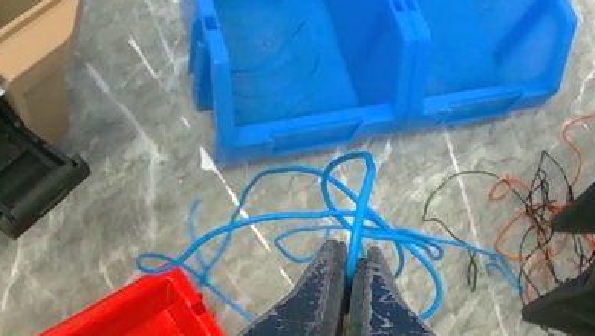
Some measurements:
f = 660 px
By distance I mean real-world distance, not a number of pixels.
As the crow flies, pixel (269, 70) to pixel (378, 15) is 11 centimeters.
Measured from the camera, pixel (269, 70) is 58 centimeters away.
As far as I can tell, pixel (533, 75) is 58 centimeters from the camera.
The camera sees pixel (378, 15) at a depth of 52 centimeters.
